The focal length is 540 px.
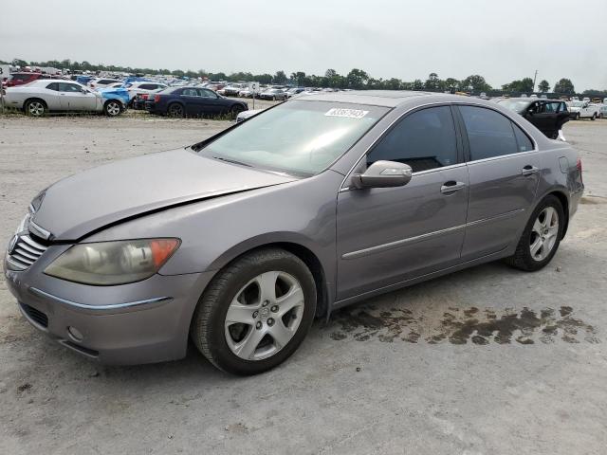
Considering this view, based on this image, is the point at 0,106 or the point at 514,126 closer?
the point at 514,126

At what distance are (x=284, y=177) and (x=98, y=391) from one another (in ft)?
5.02

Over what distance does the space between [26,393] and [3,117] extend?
60.9ft

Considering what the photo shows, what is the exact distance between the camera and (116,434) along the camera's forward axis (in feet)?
8.01

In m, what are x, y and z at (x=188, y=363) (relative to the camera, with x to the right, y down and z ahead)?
(-0.66, 0.77, 3.06)

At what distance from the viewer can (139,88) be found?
2794 centimetres

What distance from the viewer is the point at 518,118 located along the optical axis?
15.0 ft

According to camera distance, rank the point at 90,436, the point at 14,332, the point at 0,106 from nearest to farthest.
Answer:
1. the point at 90,436
2. the point at 14,332
3. the point at 0,106

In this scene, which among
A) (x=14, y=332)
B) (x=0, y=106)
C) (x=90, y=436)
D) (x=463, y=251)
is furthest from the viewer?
(x=0, y=106)

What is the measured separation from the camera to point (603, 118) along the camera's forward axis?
44.8 m

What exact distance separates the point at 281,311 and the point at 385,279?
2.83 ft

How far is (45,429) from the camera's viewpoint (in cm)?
245

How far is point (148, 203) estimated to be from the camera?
9.14 feet

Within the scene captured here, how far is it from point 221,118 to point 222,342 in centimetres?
2104

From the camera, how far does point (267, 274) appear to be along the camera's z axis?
9.35 feet

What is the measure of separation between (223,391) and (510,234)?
2729 millimetres

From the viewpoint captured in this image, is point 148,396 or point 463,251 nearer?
point 148,396

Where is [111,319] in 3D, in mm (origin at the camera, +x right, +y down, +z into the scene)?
(-881, 424, 2469)

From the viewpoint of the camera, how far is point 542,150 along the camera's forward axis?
4.57 metres

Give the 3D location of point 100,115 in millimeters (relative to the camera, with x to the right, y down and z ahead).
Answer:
(-8072, -4459, 21344)

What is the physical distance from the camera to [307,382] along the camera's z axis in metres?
2.91

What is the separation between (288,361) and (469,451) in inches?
44.0

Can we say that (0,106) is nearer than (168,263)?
No
